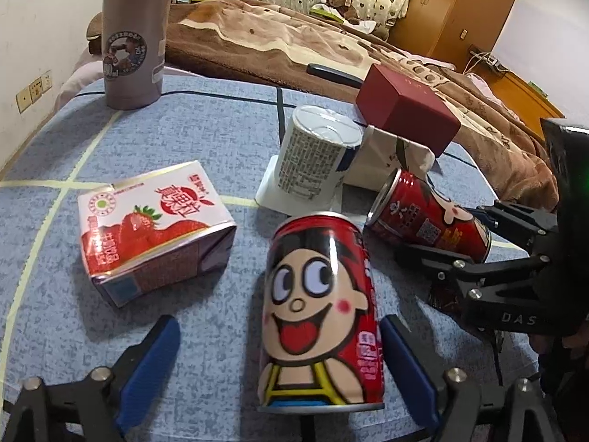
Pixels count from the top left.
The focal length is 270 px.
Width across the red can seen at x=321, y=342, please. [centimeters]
4.3

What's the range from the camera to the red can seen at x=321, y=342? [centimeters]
8.5

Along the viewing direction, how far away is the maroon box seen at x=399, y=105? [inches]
9.2

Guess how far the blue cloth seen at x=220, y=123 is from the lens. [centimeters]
22.5

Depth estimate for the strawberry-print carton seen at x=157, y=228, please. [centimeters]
11.0

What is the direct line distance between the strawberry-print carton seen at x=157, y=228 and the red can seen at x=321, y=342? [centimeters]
8.1

